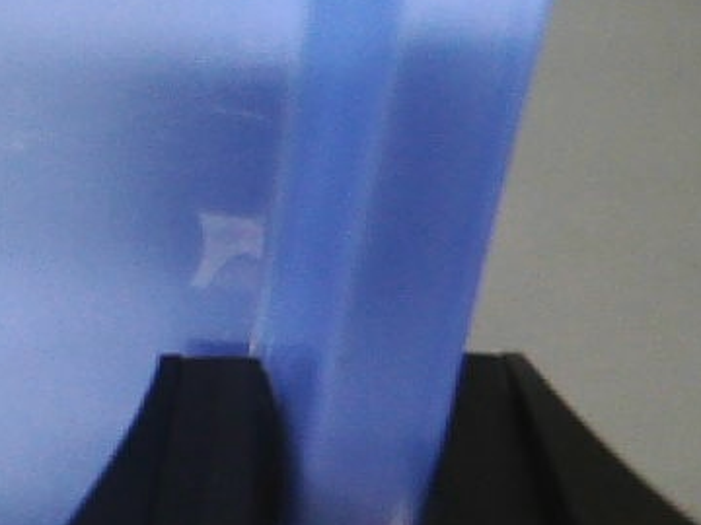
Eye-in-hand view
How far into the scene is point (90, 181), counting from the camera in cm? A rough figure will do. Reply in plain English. 15 cm.
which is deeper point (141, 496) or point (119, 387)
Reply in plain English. That's point (119, 387).
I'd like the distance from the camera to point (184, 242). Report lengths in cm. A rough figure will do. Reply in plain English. Close to 16 cm.
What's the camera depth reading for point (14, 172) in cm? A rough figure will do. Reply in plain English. Point (14, 172) sits about 15 cm away.
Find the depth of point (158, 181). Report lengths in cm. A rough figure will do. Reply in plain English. Somewhere near 15 cm.
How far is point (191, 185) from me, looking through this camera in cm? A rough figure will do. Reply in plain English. About 15 cm.
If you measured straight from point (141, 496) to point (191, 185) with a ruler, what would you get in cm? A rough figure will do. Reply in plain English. ~8 cm
